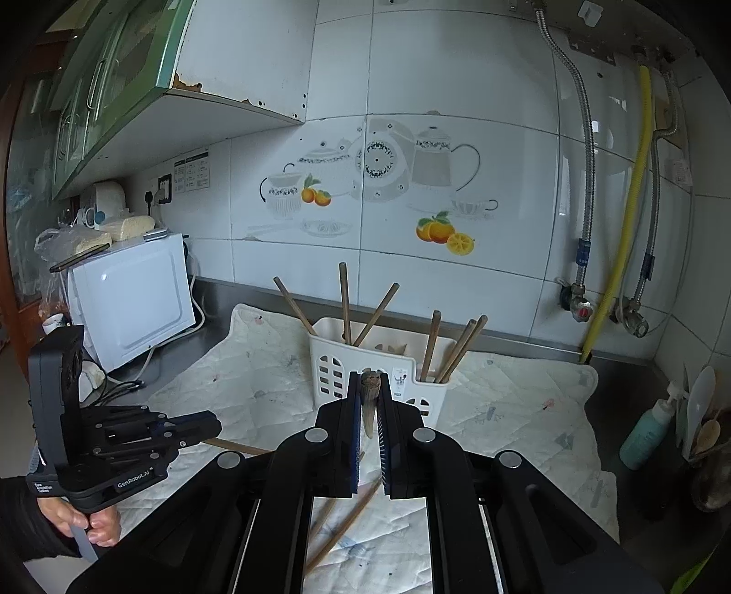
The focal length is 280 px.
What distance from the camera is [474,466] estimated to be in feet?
0.229

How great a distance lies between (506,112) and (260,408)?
24.82 inches

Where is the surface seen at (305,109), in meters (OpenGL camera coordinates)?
(-0.113, 0.386, -0.432)

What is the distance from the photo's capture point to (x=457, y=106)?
0.352 metres

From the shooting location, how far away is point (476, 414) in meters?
0.425

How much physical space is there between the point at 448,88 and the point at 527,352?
0.473 metres

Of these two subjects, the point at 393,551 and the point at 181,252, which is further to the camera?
the point at 181,252

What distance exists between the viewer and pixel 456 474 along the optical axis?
62 mm

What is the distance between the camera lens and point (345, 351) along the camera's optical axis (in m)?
0.354

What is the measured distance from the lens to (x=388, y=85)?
37.2 cm

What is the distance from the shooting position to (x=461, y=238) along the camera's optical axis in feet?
1.430

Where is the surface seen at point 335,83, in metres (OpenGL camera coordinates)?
(-0.055, 0.424, -0.396)

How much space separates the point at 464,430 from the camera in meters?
0.394

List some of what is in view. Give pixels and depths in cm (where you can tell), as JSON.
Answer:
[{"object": "holder", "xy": [338, 366], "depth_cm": 36.9}, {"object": "yellow hose", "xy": [626, 215]}, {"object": "teal bottle", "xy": [649, 434]}, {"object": "steel counter", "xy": [183, 357], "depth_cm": 54.9}, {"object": "white microwave", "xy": [133, 302], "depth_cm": 46.2}, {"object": "cloth", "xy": [503, 411], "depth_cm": 42.4}]

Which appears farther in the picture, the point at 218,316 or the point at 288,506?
the point at 218,316

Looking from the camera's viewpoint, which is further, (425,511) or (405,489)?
(425,511)

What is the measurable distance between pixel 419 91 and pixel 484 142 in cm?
14.2

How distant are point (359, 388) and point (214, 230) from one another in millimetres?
670
